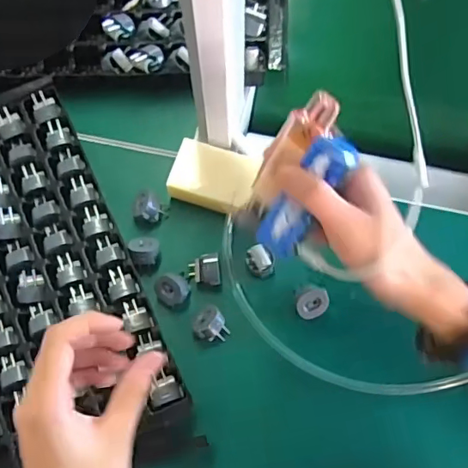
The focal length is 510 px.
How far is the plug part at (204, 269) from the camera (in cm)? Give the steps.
Endpoints: (209, 253), (209, 288)
Actual size ≈ 3.1 cm
Size in pixels = 288 − 253 = 35 px
Distance from the camera = focal length × actual size ÷ size in pixels = 510 × 3.1 ÷ 35 = 45.2 cm
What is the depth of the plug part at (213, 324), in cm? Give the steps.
Endpoints: (210, 304), (210, 343)
Actual size ≈ 3.3 cm
Size in pixels = 343 − 304 = 39 px
Distance from the camera = focal length × actual size ÷ size in pixels = 510 × 3.3 ÷ 39 = 43.2 cm
